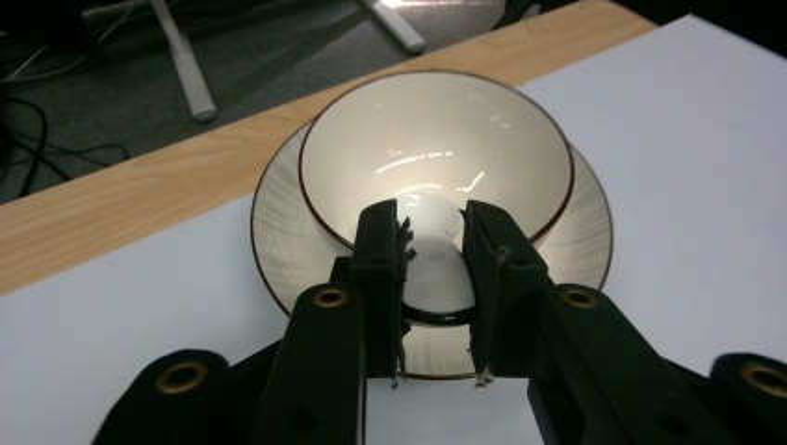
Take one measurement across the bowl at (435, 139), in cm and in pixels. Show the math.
True size ≈ 11.3 cm
Opposite edges: (299, 158), (570, 158)
Size in pixels = 570 - 299 = 271 px
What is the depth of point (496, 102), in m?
0.197
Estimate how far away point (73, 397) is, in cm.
18.4
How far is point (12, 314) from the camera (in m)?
0.208
